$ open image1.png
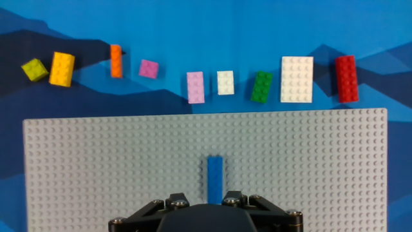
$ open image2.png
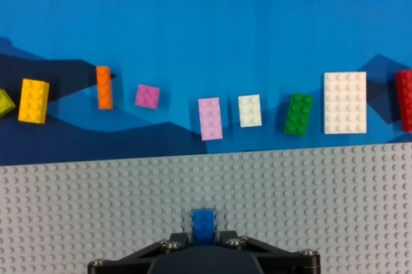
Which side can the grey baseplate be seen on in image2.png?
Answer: Right.
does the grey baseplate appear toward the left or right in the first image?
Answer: Left.
